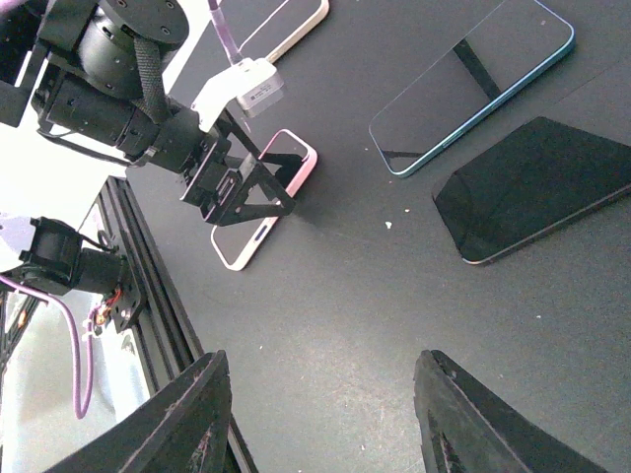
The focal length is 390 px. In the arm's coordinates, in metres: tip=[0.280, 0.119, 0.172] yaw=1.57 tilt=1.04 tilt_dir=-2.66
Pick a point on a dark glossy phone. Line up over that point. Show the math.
Dark glossy phone: pixel (550, 172)
Spot straight below the gripper: (507, 392)
Gap right in the image ≈ 0.048 m
Gap up in the image ≈ 0.121 m
Image right, in the arm's axes = (cos(yaw), sin(yaw)) = (cos(1.57), sin(1.57)) = (0.001, 1.000)
Image up, in the arm's axes = (-sin(yaw), cos(yaw)) = (-1.000, 0.001)
Move = gap right · image right + gap up · image up = 0.048 · (0.001, 1.000) + 0.121 · (-1.000, 0.001) = (-0.121, 0.048) m
Target = tip + move = (0.280, 0.119) + (-0.121, 0.048) = (0.159, 0.167) m
Distance to move = √((-0.121)² + 0.048²) = 0.130 m
Lined up already (within 0.02 m)? 0.130 ≥ 0.02, so no
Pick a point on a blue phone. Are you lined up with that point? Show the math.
Blue phone: pixel (523, 36)
Spot straight below the gripper: (507, 392)
Gap right in the image ≈ 0.056 m
Gap up in the image ≈ 0.227 m
Image right, in the arm's axes = (cos(yaw), sin(yaw)) = (cos(1.57), sin(1.57)) = (0.001, 1.000)
Image up, in the arm's axes = (-sin(yaw), cos(yaw)) = (-1.000, 0.001)
Move = gap right · image right + gap up · image up = 0.056 · (0.001, 1.000) + 0.227 · (-1.000, 0.001) = (-0.227, 0.056) m
Target = tip + move = (0.280, 0.119) + (-0.227, 0.056) = (0.053, 0.175) m
Distance to move = √((-0.227)² + 0.056²) = 0.234 m
Lined up (within 0.02 m)? 0.234 ≥ 0.02, so no
